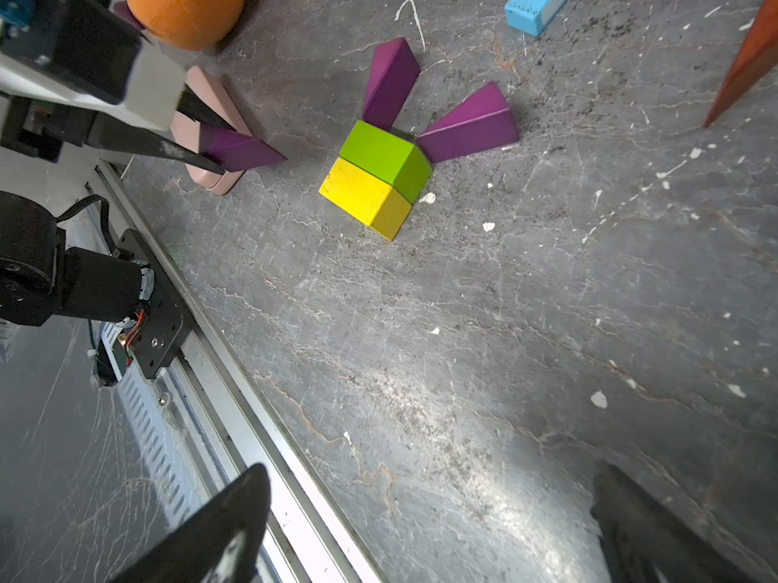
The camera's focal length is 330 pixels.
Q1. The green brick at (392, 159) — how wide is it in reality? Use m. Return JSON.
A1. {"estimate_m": 0.029}

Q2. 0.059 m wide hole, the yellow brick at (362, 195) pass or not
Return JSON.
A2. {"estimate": true}

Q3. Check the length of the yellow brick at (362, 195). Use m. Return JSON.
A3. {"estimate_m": 0.064}

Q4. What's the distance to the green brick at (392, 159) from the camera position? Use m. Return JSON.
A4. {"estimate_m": 0.220}

